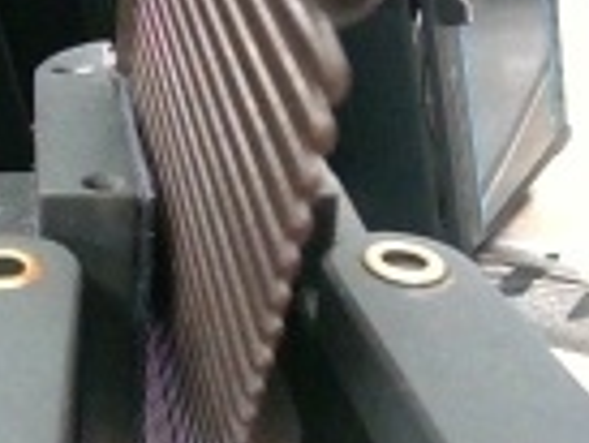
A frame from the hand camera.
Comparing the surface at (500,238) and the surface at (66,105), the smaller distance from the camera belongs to the surface at (66,105).
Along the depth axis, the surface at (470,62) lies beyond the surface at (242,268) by 1.6 meters.
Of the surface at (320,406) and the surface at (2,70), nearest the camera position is the surface at (320,406).
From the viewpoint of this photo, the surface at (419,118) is 1.6 meters away.
